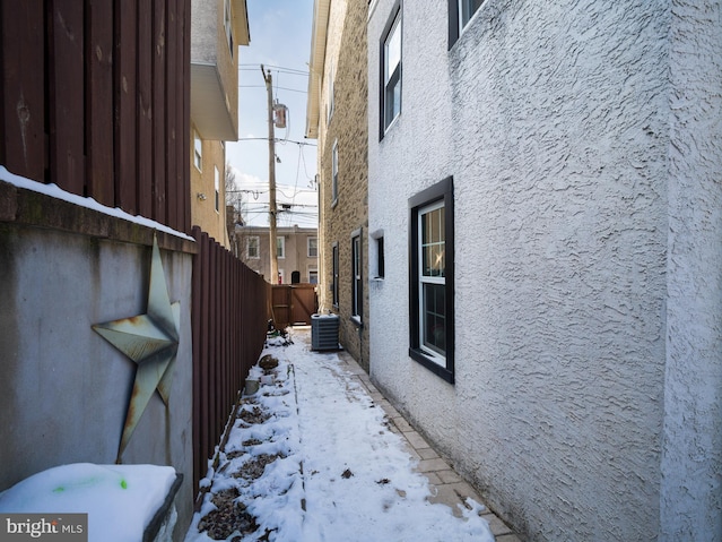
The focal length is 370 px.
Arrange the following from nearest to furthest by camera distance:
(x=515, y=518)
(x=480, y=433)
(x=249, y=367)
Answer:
(x=515, y=518) → (x=480, y=433) → (x=249, y=367)

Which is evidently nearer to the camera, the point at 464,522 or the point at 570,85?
the point at 570,85

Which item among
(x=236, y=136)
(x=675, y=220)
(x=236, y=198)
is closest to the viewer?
(x=675, y=220)

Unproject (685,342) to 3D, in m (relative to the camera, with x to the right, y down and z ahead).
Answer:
(1.34, 0.29, 1.52)

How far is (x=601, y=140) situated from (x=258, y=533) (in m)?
3.06

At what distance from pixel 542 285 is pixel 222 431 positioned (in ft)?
10.7

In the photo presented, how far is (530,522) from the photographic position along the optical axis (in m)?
2.29

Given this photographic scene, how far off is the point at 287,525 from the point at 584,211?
105 inches

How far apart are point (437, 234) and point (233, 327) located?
2686mm

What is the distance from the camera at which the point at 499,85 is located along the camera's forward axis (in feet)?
8.53

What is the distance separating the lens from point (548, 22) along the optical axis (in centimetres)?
213

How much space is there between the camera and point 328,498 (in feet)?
9.30

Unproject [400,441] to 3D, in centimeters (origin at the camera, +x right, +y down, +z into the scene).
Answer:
(41, 178, 384)

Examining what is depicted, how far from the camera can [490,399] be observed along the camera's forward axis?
273cm

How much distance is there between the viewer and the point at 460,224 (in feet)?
10.4

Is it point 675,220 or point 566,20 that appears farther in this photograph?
point 566,20

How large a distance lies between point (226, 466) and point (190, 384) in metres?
1.11

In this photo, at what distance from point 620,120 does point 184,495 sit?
3.19 metres

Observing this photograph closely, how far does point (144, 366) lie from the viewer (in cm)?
171

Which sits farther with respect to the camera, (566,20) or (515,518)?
(515,518)

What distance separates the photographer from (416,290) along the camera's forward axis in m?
4.28

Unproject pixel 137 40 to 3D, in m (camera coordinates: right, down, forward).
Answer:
(-1.07, -1.10, 1.76)

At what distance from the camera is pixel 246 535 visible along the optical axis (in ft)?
7.87
